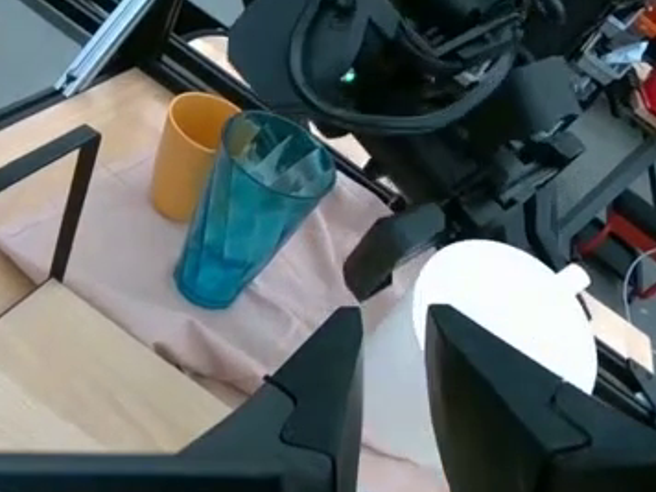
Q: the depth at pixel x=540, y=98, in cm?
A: 28.2
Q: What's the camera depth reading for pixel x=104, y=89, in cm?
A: 62.6
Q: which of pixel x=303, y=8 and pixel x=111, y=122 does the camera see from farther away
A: pixel x=111, y=122
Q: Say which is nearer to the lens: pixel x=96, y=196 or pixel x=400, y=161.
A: pixel x=400, y=161
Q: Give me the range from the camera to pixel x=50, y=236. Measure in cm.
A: 45.7
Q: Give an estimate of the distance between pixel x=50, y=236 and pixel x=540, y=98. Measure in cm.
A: 36.5
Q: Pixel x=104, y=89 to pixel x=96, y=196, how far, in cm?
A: 16.5
